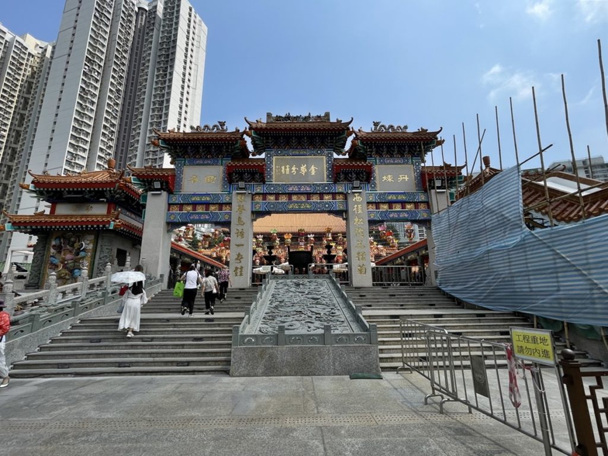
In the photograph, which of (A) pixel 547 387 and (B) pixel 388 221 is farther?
(B) pixel 388 221

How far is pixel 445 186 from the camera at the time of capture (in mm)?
15906

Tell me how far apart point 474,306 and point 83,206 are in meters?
20.2

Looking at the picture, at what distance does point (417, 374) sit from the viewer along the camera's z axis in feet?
19.2

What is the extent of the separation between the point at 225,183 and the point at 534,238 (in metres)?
13.8

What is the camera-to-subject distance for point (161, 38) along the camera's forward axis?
72.4m

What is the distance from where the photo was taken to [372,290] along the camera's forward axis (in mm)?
13219

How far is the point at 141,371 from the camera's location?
632 cm

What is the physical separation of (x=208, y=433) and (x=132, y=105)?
83415mm

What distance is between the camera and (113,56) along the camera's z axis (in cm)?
6081

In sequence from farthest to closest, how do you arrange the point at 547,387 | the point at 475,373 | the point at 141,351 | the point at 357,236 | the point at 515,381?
the point at 357,236
the point at 141,351
the point at 547,387
the point at 475,373
the point at 515,381

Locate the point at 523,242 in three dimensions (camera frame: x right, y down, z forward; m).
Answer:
(6.20, 0.41, 8.16)

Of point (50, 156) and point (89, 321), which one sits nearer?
point (89, 321)

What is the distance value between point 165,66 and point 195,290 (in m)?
79.3

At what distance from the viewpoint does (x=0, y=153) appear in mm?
52312

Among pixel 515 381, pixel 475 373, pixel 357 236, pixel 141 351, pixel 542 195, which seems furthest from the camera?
pixel 357 236

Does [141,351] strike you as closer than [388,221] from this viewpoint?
Yes

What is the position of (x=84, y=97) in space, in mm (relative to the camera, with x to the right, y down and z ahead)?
(-40797, -24280, 53562)

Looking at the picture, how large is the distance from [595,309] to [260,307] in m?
8.20

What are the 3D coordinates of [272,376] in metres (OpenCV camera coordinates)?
(-0.64, 3.06, 5.96)

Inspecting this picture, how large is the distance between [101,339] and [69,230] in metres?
11.4

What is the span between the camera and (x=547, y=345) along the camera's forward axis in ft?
8.71

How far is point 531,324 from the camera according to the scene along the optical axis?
28.0 feet
